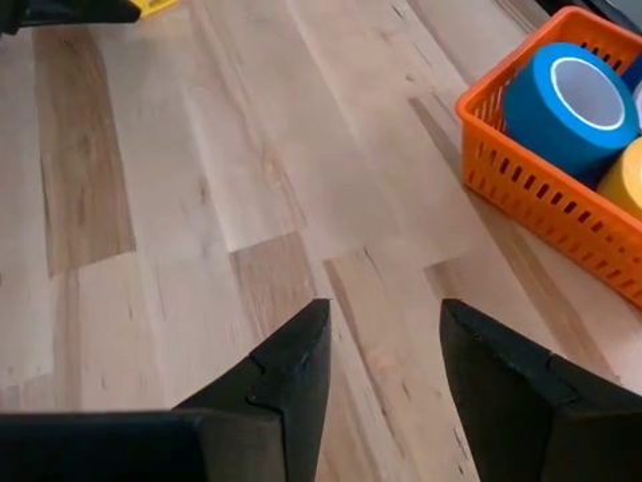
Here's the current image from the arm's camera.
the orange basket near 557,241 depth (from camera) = 21.5 cm
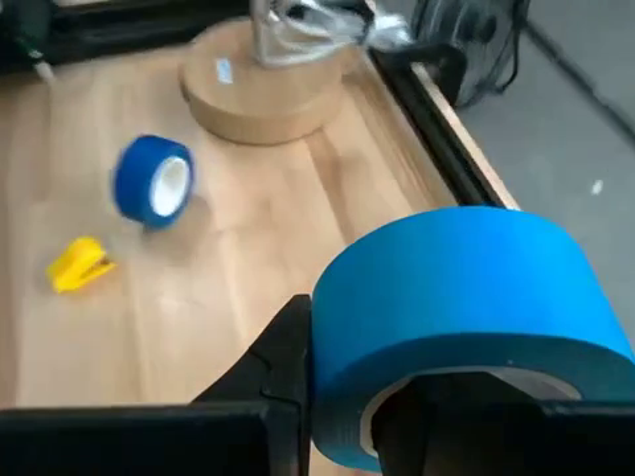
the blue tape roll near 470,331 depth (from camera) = 5.6 cm
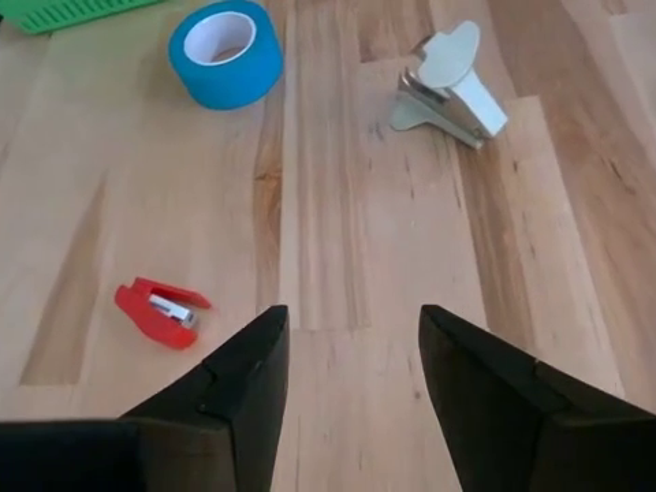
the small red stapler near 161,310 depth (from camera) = 19.0 cm
